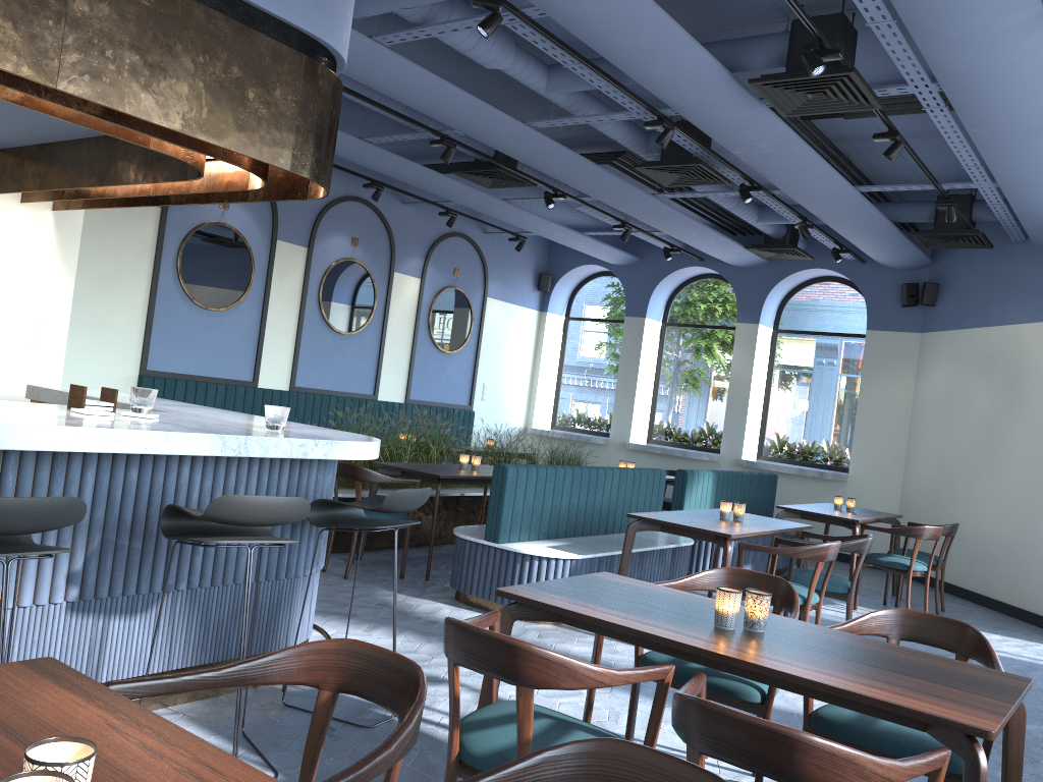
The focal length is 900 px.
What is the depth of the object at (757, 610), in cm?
278.2
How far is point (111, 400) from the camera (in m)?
3.597
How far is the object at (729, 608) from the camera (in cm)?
276.2
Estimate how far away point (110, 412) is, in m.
3.593
